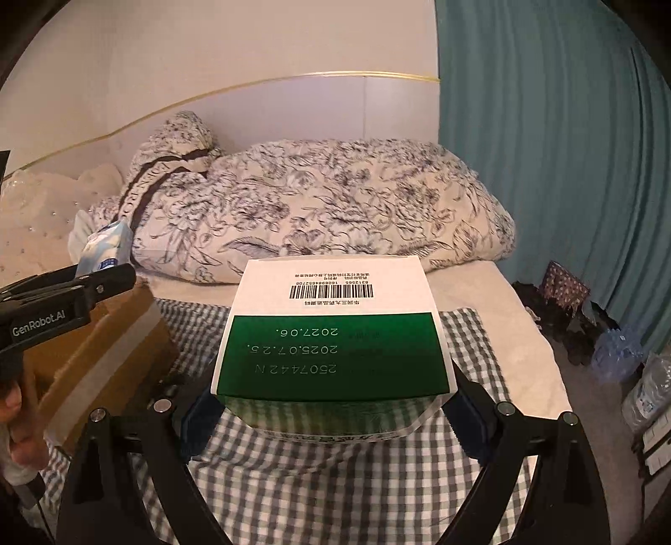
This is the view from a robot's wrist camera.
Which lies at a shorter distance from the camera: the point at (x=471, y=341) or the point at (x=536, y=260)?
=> It's the point at (x=471, y=341).
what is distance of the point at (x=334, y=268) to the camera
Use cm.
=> I'd estimate 12.5 centimetres.
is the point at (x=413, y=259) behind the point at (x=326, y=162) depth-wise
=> no
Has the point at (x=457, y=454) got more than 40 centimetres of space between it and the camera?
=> no
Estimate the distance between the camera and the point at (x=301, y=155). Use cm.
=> I'd estimate 67.8 centimetres.
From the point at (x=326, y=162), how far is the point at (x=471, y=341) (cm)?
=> I'd say 58.7 centimetres.
